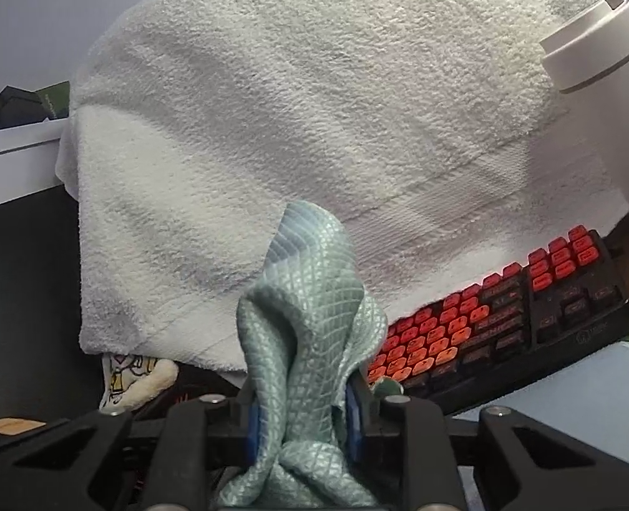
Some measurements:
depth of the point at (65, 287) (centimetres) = 50.6
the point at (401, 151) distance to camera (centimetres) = 37.2
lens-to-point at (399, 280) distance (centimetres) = 40.2
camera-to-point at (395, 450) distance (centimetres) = 9.2
